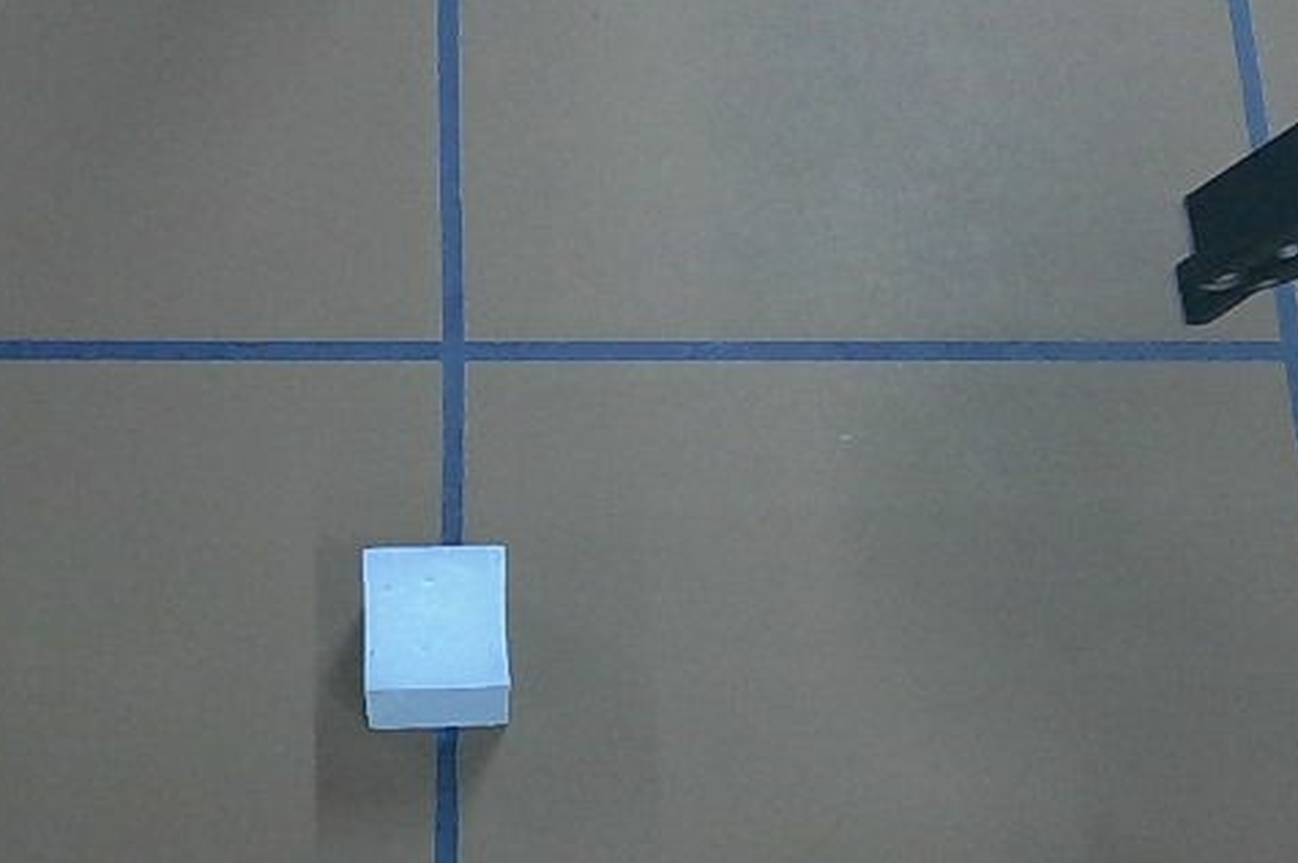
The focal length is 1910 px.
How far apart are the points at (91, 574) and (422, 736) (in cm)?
16.8
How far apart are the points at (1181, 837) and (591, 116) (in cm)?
43.8
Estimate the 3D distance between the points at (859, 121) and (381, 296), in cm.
25.4
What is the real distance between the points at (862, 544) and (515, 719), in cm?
17.8
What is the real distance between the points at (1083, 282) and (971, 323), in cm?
6.4
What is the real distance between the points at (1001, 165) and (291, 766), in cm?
45.4
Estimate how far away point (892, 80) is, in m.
0.95
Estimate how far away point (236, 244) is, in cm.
92.1
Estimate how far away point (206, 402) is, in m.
0.89
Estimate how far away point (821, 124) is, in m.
0.94
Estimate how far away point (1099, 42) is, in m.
0.97
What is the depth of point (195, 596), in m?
0.86
